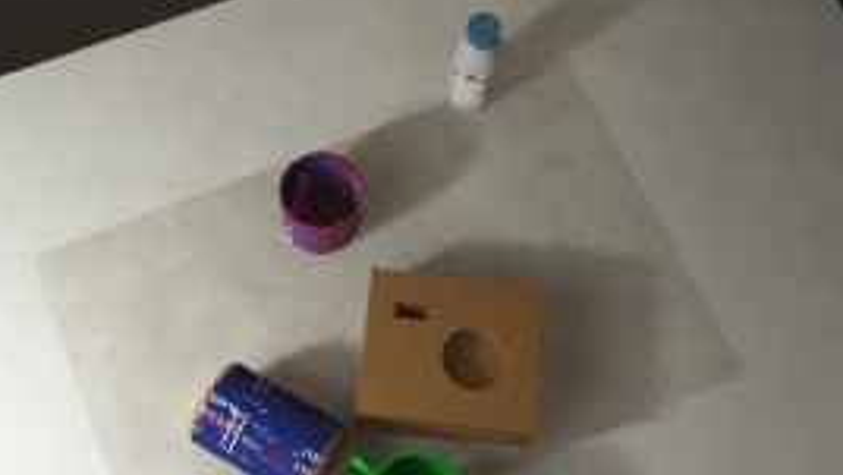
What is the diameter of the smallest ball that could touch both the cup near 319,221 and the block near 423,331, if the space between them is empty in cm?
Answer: 4 centimetres.
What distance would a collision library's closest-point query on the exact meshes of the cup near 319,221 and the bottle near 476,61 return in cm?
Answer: 13 centimetres.
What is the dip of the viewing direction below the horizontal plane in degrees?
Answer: 66 degrees.
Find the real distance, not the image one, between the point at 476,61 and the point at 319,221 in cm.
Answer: 20 centimetres.
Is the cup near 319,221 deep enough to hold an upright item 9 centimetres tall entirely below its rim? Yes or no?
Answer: No.
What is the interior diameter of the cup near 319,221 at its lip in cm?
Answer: 7 centimetres.
